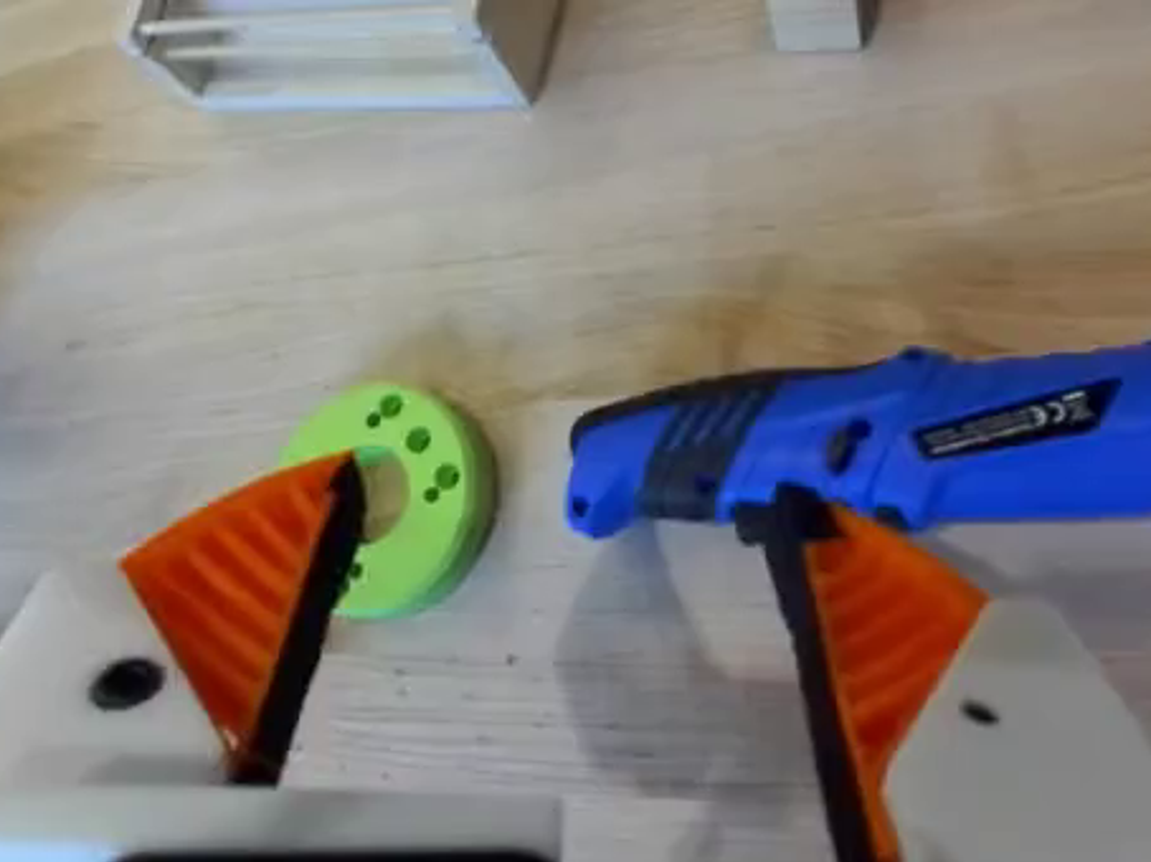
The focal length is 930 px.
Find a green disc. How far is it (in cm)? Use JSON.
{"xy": [389, 422], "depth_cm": 34.7}
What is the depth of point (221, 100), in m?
0.439
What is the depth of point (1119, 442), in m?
0.235
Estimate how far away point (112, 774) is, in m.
0.127
